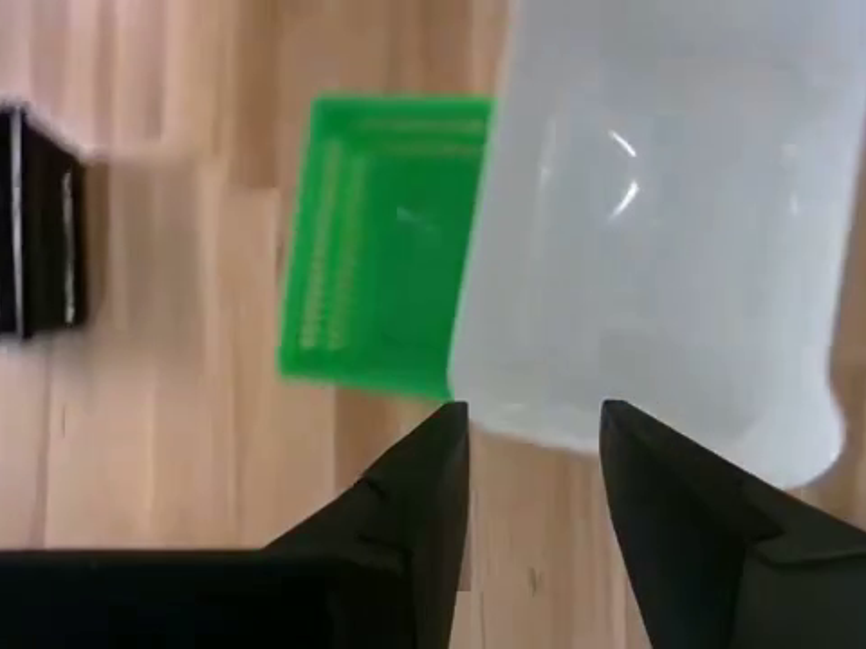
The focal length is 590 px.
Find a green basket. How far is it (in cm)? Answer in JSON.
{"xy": [388, 181], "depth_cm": 36.0}
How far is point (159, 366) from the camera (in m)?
0.40
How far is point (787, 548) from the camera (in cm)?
5.8
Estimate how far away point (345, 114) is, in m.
0.31
